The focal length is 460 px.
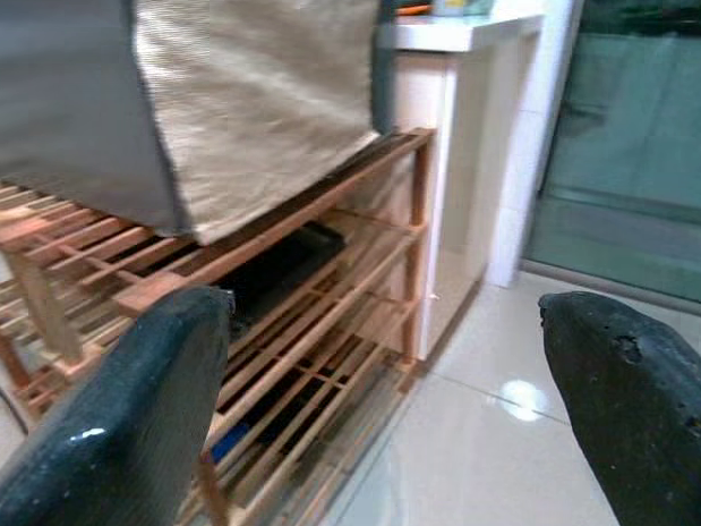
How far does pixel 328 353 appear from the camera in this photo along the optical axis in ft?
2.75

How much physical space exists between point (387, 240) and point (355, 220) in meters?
0.09

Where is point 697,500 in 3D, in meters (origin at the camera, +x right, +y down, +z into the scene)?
(0.046, 0.031, 0.060)

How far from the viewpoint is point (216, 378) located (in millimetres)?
95

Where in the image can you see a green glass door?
[639, 138]

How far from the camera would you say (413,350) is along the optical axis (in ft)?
3.31

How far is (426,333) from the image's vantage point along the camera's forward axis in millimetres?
1006

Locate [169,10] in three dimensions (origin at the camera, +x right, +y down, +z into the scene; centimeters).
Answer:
(-13.6, -18.9, 33.9)

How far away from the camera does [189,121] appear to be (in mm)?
377

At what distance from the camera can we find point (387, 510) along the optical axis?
85.3 centimetres

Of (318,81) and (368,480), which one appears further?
(368,480)

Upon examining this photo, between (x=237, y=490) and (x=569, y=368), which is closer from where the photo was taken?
(x=569, y=368)

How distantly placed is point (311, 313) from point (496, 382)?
0.60 m

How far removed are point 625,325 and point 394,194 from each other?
82.2 centimetres

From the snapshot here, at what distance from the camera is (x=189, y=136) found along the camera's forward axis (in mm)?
381

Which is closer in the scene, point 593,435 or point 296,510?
point 593,435

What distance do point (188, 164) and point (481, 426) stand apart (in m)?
0.85

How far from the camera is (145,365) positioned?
65 millimetres
